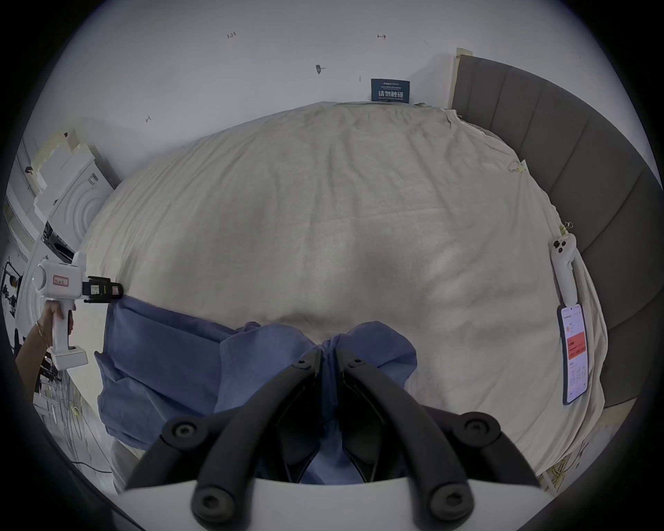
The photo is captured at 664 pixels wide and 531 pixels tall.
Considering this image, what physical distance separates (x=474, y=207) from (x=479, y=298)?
16.4 cm

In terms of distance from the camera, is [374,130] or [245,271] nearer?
[245,271]

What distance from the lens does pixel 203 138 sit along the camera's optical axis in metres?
0.674

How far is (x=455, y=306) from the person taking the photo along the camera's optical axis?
0.200 meters

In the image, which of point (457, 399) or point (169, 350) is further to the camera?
point (169, 350)

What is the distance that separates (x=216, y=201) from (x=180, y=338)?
27.5cm

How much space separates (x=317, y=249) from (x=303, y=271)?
37mm

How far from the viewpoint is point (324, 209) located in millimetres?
294

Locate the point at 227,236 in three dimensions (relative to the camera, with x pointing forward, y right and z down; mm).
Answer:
(289, -171, -47)

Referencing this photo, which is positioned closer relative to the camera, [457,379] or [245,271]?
[457,379]

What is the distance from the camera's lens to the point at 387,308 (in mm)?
211

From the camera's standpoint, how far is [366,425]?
0.063m

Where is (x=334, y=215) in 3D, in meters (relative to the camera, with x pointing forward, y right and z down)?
(0.285, 0.003, -0.074)

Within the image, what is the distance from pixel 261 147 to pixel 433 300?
53.7cm

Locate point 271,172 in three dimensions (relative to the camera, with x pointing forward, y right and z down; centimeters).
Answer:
(36.8, -12.6, -19.4)

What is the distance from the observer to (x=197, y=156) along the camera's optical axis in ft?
1.716

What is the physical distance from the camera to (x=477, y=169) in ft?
1.027

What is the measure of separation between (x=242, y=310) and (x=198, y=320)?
0.224ft

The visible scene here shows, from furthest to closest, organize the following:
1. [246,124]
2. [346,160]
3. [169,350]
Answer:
[246,124]
[346,160]
[169,350]

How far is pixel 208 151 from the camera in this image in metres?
0.530

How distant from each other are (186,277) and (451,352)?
38.0 centimetres

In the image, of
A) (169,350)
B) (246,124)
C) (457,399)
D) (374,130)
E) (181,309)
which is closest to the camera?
(457,399)

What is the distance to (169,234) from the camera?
315 mm
